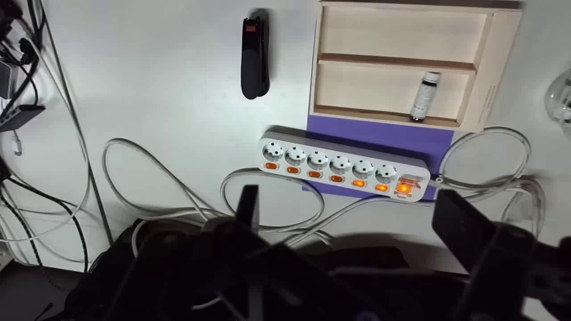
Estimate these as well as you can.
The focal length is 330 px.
**I'm wondering how far the purple sheet located at 383,134 is from the point at 354,246. Give it in cm. Tell me briefly.**
Around 27.6 cm, point to point.

**I'm wondering how far the point at 312,182 is from the point at 120,131. Give it in cm. Tell me briefly.**
Around 41.2 cm, point to point.

**I'm wondering how far the point at 165,169 is from the point at 337,155. Give it in cm. Tell me briefly.**
Around 37.5 cm, point to point.

**I'm wondering how far the point at 264,144 is from the point at 552,303. Give it in cm. Tell me briefly.**
Around 51.9 cm, point to point.

**the camera and the point at 354,246 less than 30 cm apart? (Y/N)**
N

**Estimate depth: the purple sheet located at 383,134. Give it in cm. Tell me briefly.**
It's 60.1 cm away.

**Is the point at 120,131 in excess of 30 cm from the lens? (Y/N)**
Y

